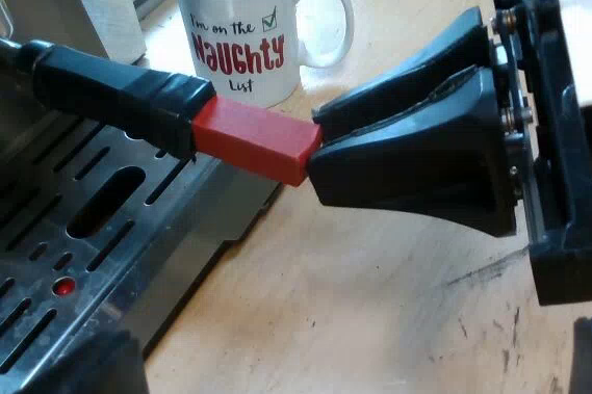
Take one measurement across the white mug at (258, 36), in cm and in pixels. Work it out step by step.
Physical size ≈ 12.2 cm
Opposite edges: (187, 36), (352, 36)
Apparent size = 352 - 187 = 165 px
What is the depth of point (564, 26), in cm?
18.4
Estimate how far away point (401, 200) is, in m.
0.222
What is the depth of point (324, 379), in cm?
33.8
